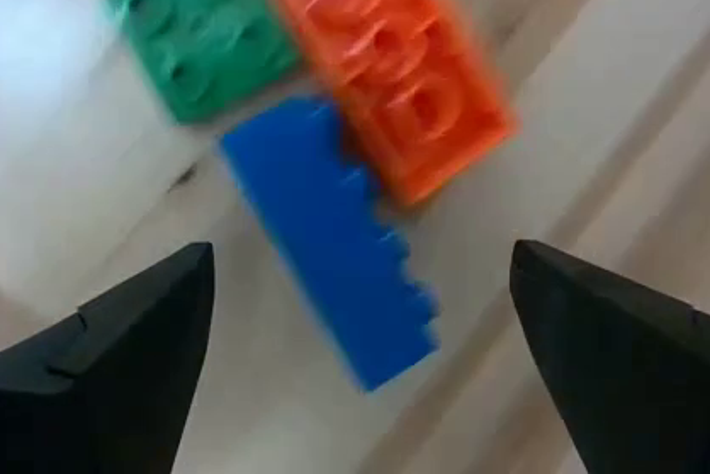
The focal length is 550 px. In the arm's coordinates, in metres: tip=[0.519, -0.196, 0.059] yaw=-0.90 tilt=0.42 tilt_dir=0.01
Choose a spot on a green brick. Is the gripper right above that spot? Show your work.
Green brick: at (201, 26)
Spot straight below the gripper: (350, 263)
Offset right in the picture ~ -0.031 m
Offset up in the picture ~ 0.050 m
Picture right, in the arm's axes = (cos(yaw), sin(yaw)) = (cos(-0.90), sin(-0.90)) = (0.622, -0.783)
Picture up, in the arm's axes = (-sin(yaw), cos(yaw)) = (0.783, 0.622)
Move = offset right * picture right + offset up * picture up = -0.031 * (0.622, -0.783) + 0.050 * (0.783, 0.622) = (0.020, 0.055) m
New position = tip + move = (0.519, -0.196) + (0.020, 0.055) = (0.539, -0.141) m
Length of the move = sqrt(0.020**2 + 0.055**2) = 0.059 m
Lined up (within 0.02 m)? 0.059 >= 0.02, so no
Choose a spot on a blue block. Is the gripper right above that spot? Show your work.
Blue block: at (311, 192)
Spot straight below the gripper: (350, 263)
Offset right in the picture ~ -0.009 m
Offset up in the picture ~ 0.015 m
Picture right, in the arm's axes = (cos(yaw), sin(yaw)) = (cos(-0.90), sin(-0.90)) = (0.622, -0.783)
Picture up, in the arm's axes = (-sin(yaw), cos(yaw)) = (0.783, 0.622)
Move = offset right * picture right + offset up * picture up = -0.009 * (0.622, -0.783) + 0.015 * (0.783, 0.622) = (0.006, 0.016) m
New position = tip + move = (0.519, -0.196) + (0.006, 0.016) = (0.525, -0.180) m
Length of the move = sqrt(0.006**2 + 0.016**2) = 0.017 m
Lined up (within 0.02 m)? 0.017 < 0.02, so yes
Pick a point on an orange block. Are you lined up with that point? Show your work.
Orange block: at (398, 65)
Spot straight below the gripper: (350, 263)
Offset right in the picture ~ 0.013 m
Offset up in the picture ~ 0.042 m
Picture right, in the arm's axes = (cos(yaw), sin(yaw)) = (cos(-0.90), sin(-0.90)) = (0.622, -0.783)
Picture up, in the arm's axes = (-sin(yaw), cos(yaw)) = (0.783, 0.622)
Move = offset right * picture right + offset up * picture up = 0.013 * (0.622, -0.783) + 0.042 * (0.783, 0.622) = (0.041, 0.016) m
New position = tip + move = (0.519, -0.196) + (0.041, 0.016) = (0.560, -0.180) m
Length of the move = sqrt(0.041**2 + 0.016**2) = 0.044 m
Lined up (within 0.02 m)? 0.044 >= 0.02, so no
